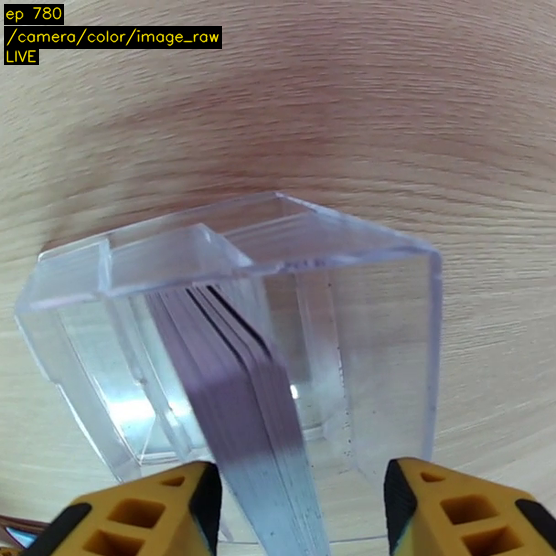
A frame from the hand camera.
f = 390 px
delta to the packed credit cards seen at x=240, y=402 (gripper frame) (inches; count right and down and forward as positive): (-0.5, -1.1, 0.0)
